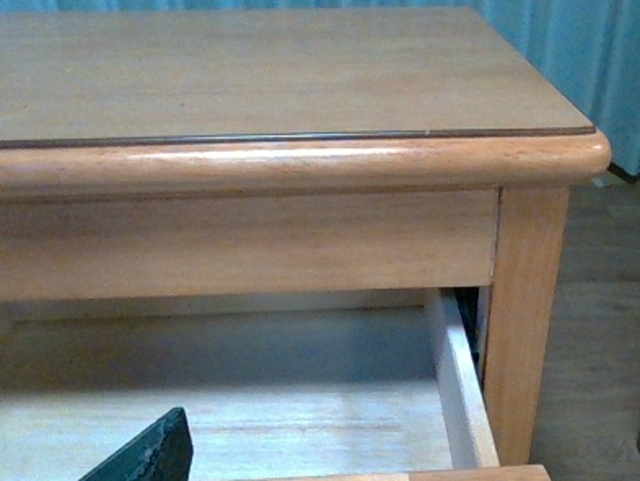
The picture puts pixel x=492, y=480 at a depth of 245mm.
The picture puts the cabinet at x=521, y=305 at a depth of 364mm.
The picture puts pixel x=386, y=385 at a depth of 459mm.
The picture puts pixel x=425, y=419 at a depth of 423mm.
